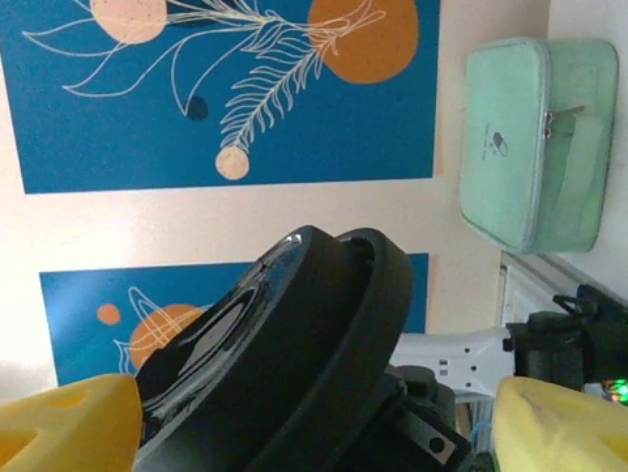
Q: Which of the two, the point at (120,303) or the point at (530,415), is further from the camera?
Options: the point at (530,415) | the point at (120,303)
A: the point at (120,303)
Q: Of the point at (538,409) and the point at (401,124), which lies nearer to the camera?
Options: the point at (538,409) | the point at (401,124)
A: the point at (538,409)
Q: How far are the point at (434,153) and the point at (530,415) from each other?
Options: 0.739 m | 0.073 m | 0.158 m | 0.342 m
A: 0.739 m
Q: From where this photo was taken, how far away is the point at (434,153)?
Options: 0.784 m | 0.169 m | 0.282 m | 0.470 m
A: 0.784 m
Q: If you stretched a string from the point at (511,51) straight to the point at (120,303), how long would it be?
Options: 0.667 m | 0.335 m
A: 0.667 m
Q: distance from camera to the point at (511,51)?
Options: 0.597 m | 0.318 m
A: 0.597 m
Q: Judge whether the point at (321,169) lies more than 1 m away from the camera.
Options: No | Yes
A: No
